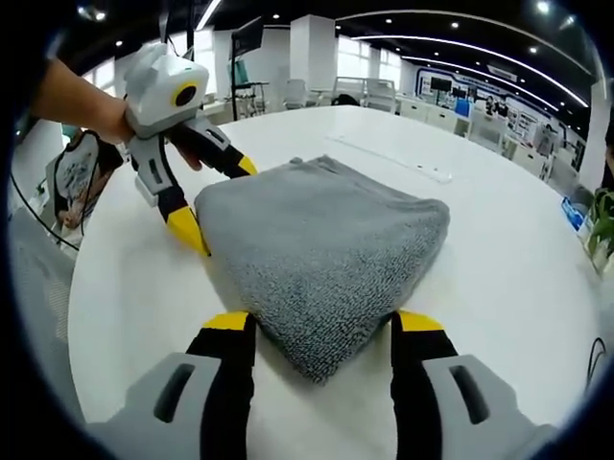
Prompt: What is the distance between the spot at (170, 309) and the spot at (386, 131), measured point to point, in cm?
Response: 62.2 cm

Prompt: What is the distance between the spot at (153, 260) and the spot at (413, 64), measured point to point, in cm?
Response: 807.4 cm

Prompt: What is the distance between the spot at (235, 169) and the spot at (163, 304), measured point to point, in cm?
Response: 16.8 cm

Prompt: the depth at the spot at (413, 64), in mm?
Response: 4757 mm

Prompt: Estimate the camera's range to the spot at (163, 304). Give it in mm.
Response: 127 mm

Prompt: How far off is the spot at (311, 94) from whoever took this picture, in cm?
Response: 324.3 cm

